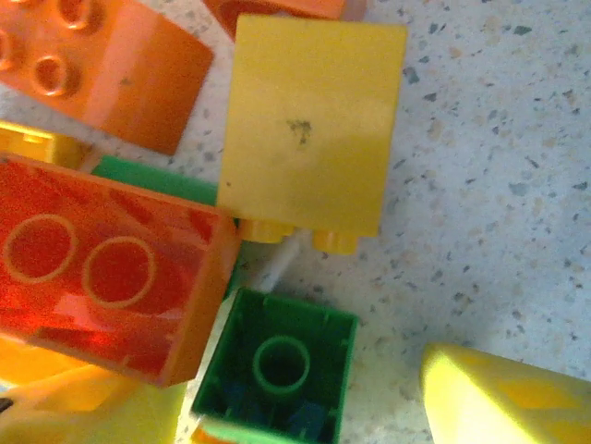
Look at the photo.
For a loop over y counting down from height-1 in top-left-origin pixel coordinates, which is reached first, the orange-red brick located at column 102, row 277 or the upturned green brick located at column 276, row 370?
A) the orange-red brick
B) the upturned green brick
B

If a waterline drawn on the image rose steadily from its bottom edge, which of the orange-red brick located at column 102, row 277 or the yellow brick located at column 310, row 129 would it reach first?
A) the orange-red brick
B) the yellow brick
A

If the picture were gradually cropped from its left side, which of the orange-red brick located at column 102, row 277 or the upturned green brick located at column 276, row 370 would survive longer?
A) the orange-red brick
B) the upturned green brick
B

Making a two-panel strip of the orange-red brick located at column 102, row 277 and the yellow brick located at column 310, row 129 arranged as they are in the photo, which panel goes on the right, the yellow brick located at column 310, row 129 or the orange-red brick located at column 102, row 277?
A) the orange-red brick
B) the yellow brick
B

